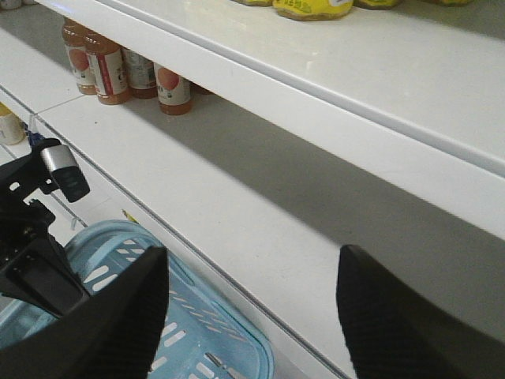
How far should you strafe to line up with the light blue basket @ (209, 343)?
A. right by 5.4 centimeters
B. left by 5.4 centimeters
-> B.
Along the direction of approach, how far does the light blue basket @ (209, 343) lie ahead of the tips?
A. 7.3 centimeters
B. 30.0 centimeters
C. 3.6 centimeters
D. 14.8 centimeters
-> B.
